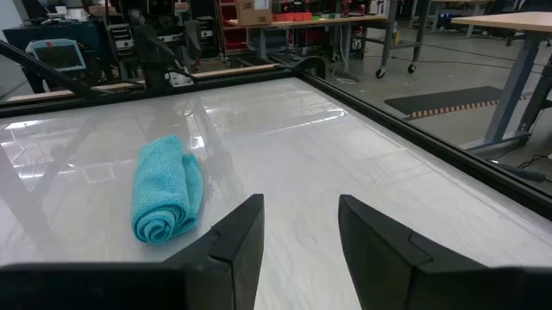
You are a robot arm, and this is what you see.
### Check if pixel x=170, y=21 is closer to camera than pixel x=512, y=215.
nope

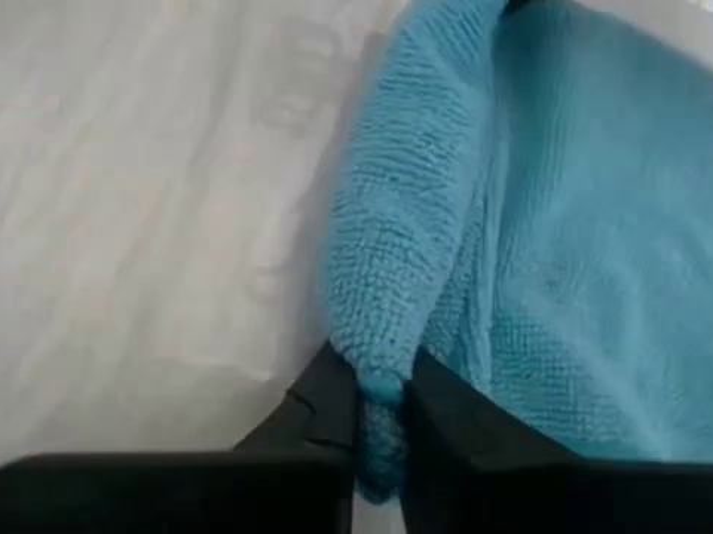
### Check if pixel x=118, y=426 is closer to camera than pixel x=296, y=160.
yep

